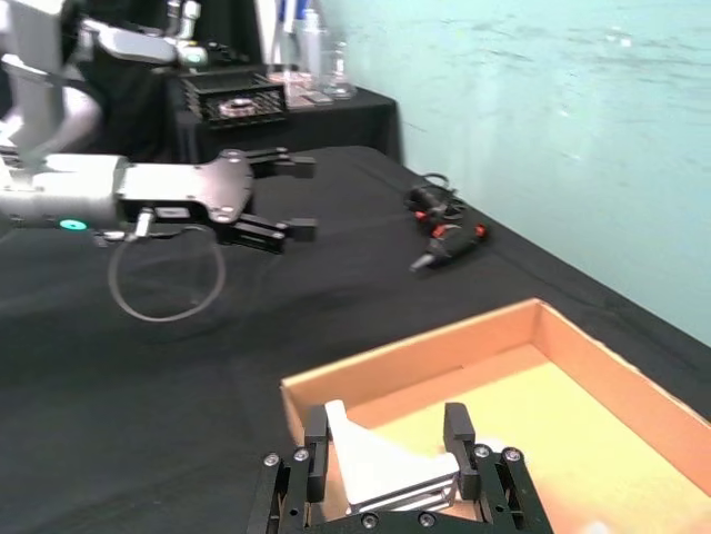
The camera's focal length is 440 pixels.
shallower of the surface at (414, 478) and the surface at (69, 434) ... The surface at (414, 478).
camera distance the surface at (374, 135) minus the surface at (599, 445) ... 101.4cm.
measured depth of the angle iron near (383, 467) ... 13.9cm.
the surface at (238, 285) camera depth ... 43.2cm.
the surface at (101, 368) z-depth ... 33.8cm.
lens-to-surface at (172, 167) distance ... 35.0cm.
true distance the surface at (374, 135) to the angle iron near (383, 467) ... 123.2cm.
